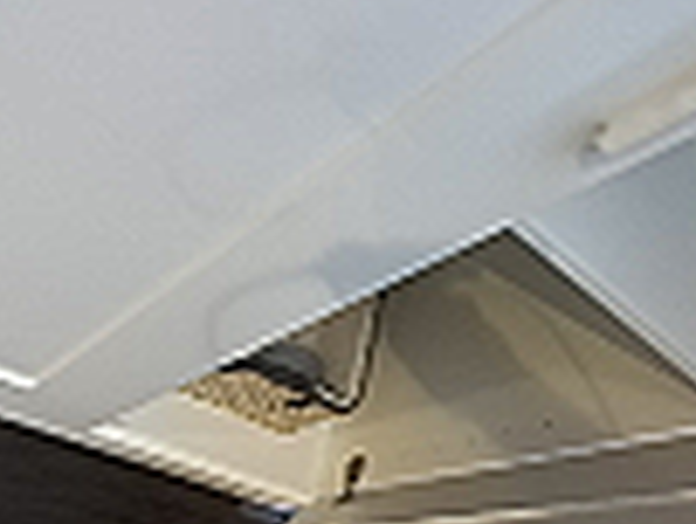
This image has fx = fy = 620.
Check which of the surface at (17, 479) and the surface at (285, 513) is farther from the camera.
The surface at (285, 513)
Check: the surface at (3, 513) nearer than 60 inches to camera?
Yep
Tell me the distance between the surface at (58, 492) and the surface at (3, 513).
3 inches
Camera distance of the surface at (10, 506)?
34 inches
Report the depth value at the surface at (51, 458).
36 inches
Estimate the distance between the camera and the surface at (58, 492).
35 inches
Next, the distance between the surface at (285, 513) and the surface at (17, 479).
16 inches
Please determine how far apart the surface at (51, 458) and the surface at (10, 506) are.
3 inches
